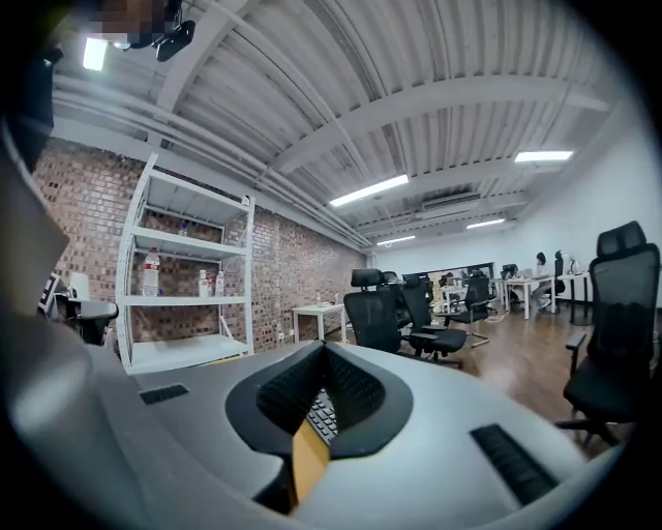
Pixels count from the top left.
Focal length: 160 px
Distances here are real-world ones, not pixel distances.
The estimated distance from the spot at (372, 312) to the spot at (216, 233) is 1.81 metres.
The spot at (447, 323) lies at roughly 1.49 metres from the camera.
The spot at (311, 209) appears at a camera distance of 2.63 metres.
